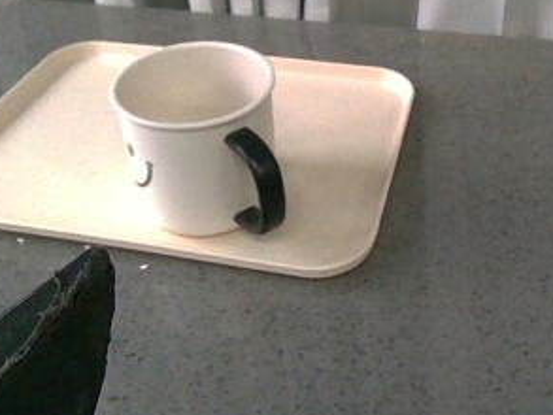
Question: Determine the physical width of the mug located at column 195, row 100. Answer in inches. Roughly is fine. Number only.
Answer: 3

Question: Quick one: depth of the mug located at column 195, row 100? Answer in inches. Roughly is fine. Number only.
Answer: 19

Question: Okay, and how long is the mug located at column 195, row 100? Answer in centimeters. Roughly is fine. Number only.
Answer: 12

